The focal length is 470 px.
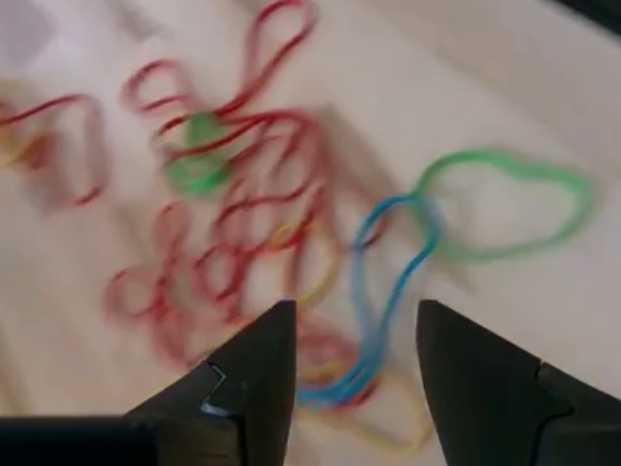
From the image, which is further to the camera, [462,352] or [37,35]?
[37,35]

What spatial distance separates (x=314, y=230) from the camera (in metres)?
0.215

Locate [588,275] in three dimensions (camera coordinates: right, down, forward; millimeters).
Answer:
(104, 16, 173)

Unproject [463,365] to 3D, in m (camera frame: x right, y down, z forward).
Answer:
(0.026, 0.022, 0.079)

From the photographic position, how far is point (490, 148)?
0.200 m

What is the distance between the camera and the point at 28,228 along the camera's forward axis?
275 millimetres

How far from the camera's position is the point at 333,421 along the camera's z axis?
0.186 m

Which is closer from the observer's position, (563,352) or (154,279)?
(563,352)

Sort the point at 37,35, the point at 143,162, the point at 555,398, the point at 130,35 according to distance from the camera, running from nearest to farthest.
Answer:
the point at 555,398 < the point at 143,162 < the point at 130,35 < the point at 37,35

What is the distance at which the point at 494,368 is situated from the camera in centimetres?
7.1

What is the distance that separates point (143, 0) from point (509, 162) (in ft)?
0.811

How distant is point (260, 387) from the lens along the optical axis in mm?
67

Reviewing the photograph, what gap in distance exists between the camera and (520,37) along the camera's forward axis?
0.212 meters

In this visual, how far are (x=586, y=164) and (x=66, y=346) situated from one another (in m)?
0.255

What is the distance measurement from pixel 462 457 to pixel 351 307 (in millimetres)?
119

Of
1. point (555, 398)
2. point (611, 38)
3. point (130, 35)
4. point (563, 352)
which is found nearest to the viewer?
point (555, 398)

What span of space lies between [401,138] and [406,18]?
67 mm

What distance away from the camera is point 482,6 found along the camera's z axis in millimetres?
224

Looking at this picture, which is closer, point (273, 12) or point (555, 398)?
point (555, 398)

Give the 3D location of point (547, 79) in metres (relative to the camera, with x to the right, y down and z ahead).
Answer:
(0.102, -0.066, 0.202)

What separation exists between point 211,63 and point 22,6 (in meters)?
0.180

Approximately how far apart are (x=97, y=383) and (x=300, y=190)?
0.134m

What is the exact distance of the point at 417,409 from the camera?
177 mm
